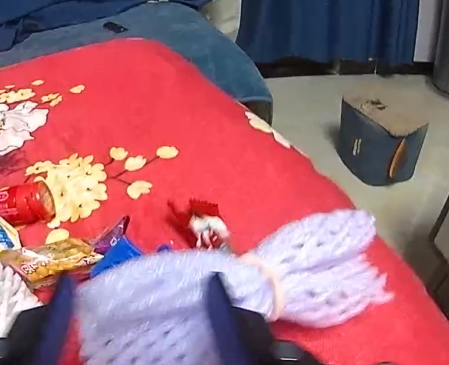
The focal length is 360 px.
ok so pixel (211, 287) and pixel (182, 41), which one is further away from the camera in this shot

Pixel (182, 41).

Is pixel (51, 32) more than 700 millimeters from where the picture was taken? Yes or no?

Yes.

How much further from the lens than pixel (399, 273) is pixel (97, 152)?

About 83 millimeters.

Work out how far pixel (332, 98) is from the camera's viewpoint.

About 1715 millimeters.

Estimate the distance from the camera to pixel (357, 70).

About 1970 millimeters.

How far does pixel (357, 70) sit from pixel (399, 273)?

About 2028 millimeters.

